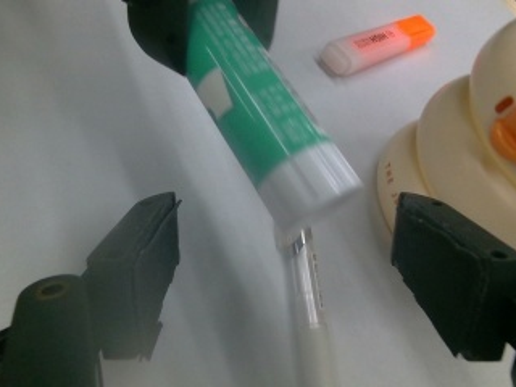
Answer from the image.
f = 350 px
Judging by the image, how wide do you think the white cap is in cm?
1.6 centimeters
what is distance of the white cap to the camera
(Unit: cm)
8.4 centimeters
how long is the white cap
(Unit: cm)
2.3 centimeters
